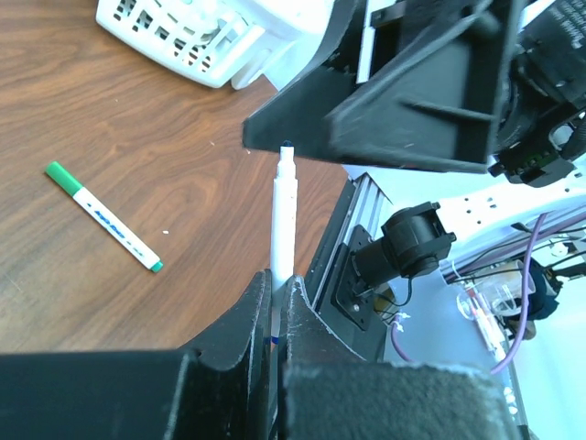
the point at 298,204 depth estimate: 0.54m
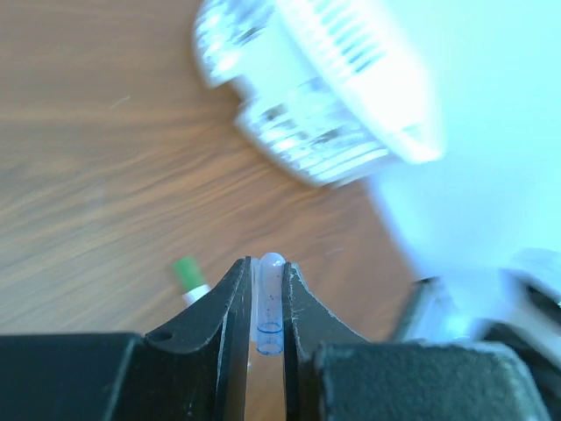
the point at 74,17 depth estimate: 0.34m
